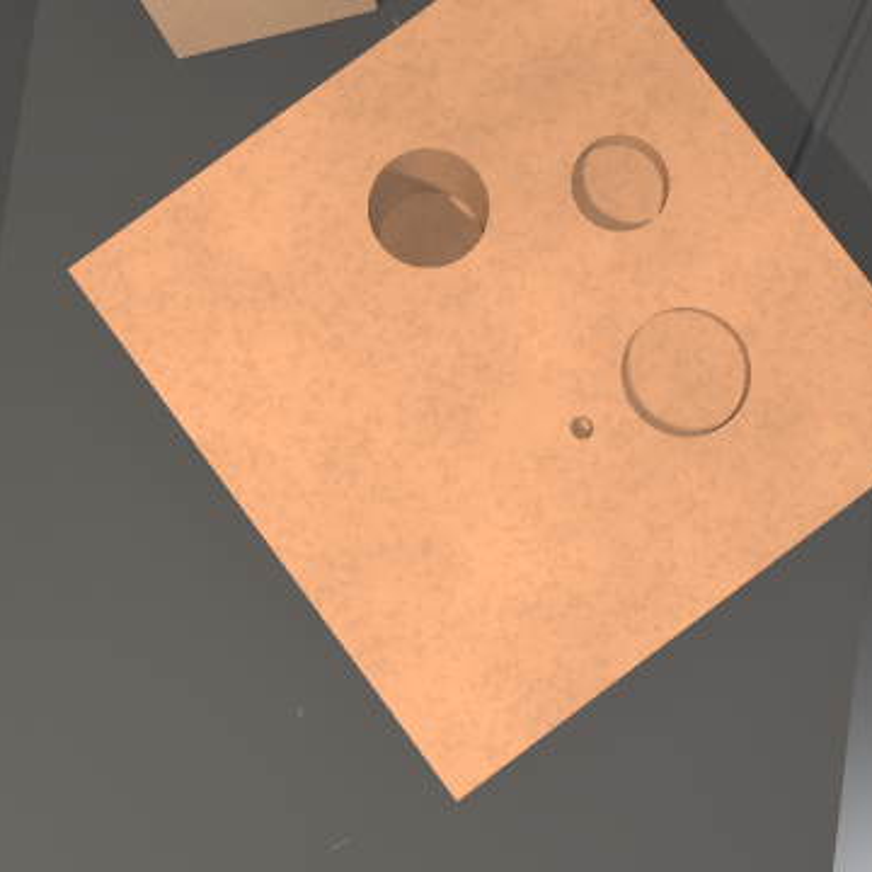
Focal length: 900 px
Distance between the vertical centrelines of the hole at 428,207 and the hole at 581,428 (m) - 0.078 meters
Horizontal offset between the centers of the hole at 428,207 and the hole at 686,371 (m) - 0.088 meters
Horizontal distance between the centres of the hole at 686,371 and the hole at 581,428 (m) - 0.034 meters
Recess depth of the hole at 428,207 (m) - 0.040 meters
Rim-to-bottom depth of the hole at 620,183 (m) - 0.008 meters
